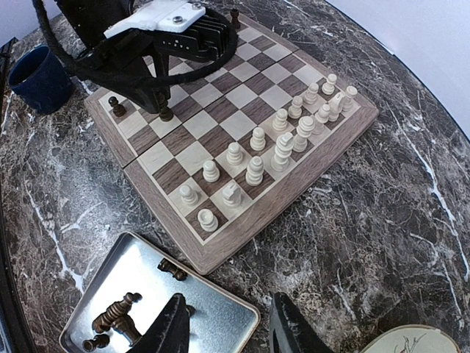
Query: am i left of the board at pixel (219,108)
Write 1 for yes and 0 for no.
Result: 0
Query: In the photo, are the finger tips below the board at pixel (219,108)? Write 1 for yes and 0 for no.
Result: 1
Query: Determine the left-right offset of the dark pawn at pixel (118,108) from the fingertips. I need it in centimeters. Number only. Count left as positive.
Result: 13.6
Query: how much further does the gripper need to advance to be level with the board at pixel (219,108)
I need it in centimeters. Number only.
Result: 22.9
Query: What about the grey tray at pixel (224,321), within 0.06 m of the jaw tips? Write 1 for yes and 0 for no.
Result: 0
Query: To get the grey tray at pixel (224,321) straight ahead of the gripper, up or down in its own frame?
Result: down
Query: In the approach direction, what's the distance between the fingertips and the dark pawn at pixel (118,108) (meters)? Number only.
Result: 0.228
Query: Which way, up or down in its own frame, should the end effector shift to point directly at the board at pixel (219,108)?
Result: up
